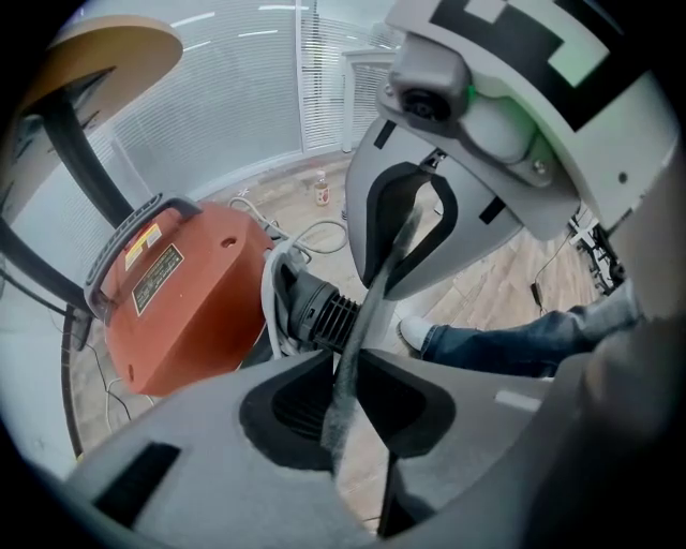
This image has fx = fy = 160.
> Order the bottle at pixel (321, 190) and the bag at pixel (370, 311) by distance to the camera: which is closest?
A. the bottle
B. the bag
B
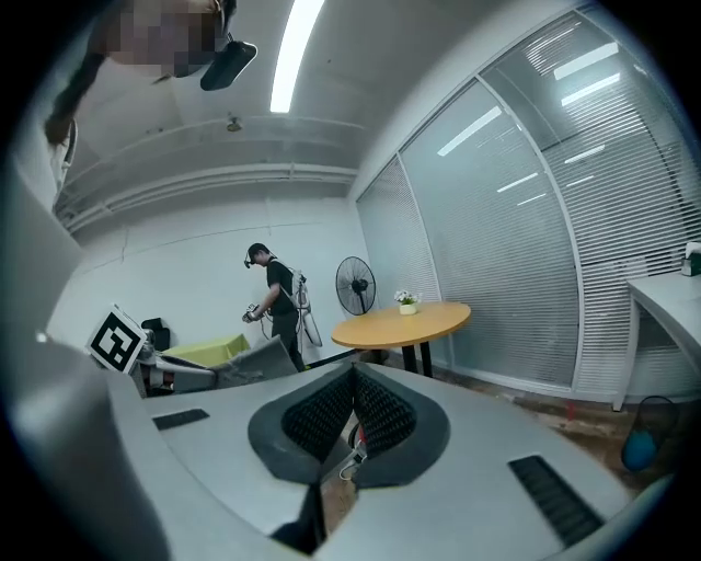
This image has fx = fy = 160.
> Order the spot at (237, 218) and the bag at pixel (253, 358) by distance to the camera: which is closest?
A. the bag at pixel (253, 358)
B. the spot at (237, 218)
A
